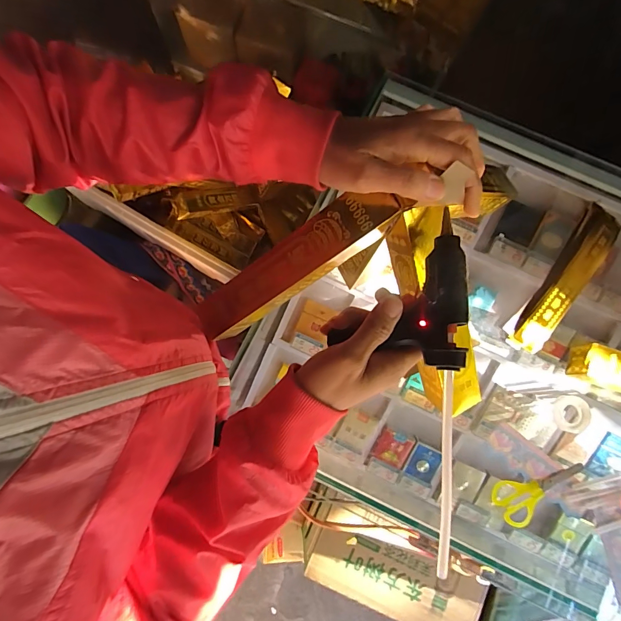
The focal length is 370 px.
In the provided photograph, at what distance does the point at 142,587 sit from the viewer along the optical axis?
0.904ft

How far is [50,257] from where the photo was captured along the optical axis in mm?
211

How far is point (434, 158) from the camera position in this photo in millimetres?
268

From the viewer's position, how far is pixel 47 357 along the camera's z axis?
0.635ft

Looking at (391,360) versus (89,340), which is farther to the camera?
(391,360)

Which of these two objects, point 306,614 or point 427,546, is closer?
point 427,546

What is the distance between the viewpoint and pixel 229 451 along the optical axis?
0.908 ft

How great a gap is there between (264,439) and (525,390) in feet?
1.72

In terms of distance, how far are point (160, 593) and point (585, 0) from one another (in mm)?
2217

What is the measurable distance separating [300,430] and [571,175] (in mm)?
585

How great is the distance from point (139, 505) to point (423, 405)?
494 mm

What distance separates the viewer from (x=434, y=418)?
2.060 feet

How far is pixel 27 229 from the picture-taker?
20.5cm

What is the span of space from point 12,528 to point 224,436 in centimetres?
14.4

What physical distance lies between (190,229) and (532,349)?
76.8cm

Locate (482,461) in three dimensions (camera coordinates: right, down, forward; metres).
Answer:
(0.290, 0.255, 0.629)

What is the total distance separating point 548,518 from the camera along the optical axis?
63.9cm

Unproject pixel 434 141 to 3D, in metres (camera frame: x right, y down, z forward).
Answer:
(0.088, -0.119, 0.264)

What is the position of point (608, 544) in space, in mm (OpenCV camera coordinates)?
(377, 296, 471)

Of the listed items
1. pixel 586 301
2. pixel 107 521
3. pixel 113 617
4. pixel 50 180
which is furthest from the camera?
pixel 586 301

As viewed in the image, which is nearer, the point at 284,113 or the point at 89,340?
the point at 89,340

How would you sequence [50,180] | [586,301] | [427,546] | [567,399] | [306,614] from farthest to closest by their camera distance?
[306,614] → [427,546] → [586,301] → [567,399] → [50,180]

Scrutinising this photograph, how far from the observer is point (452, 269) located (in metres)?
0.28
